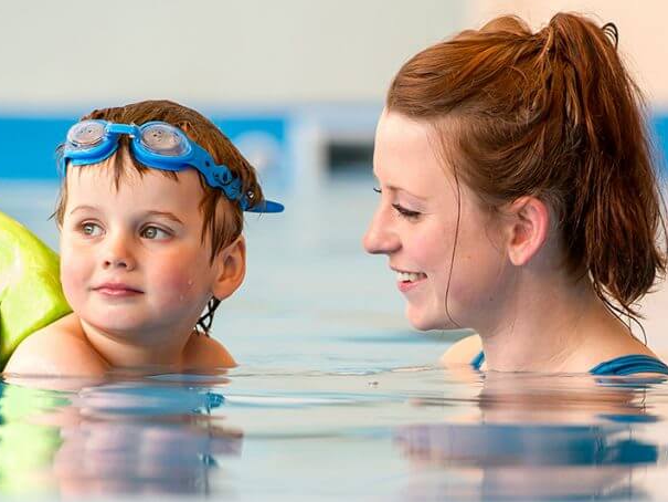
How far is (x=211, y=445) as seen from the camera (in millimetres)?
4114

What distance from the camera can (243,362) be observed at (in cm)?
617

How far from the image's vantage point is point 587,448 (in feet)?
13.5

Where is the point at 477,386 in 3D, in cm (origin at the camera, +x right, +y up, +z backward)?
(23, -21, -522)

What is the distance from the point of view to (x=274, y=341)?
6952 mm

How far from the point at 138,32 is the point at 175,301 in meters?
21.1

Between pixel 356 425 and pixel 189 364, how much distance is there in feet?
4.37

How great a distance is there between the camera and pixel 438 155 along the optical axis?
16.9 feet

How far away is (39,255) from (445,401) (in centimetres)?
114

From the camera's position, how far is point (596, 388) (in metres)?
5.09

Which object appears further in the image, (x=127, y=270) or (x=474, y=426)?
(x=127, y=270)

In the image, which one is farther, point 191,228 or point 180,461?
point 191,228

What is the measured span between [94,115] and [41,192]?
1198 centimetres

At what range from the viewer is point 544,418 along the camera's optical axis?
14.9 ft

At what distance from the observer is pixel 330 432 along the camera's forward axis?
435cm

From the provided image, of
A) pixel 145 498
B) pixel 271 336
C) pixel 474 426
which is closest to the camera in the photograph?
pixel 145 498

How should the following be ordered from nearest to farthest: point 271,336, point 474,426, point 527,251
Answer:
1. point 474,426
2. point 527,251
3. point 271,336

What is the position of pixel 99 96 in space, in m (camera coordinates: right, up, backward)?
(-1.84, 1.21, -25.79)

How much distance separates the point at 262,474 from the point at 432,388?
1531 mm

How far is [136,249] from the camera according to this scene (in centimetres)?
526

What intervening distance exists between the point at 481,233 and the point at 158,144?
0.56 meters

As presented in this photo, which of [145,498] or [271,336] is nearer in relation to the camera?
[145,498]

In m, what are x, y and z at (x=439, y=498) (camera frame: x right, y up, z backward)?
(0.11, -0.26, -3.47)
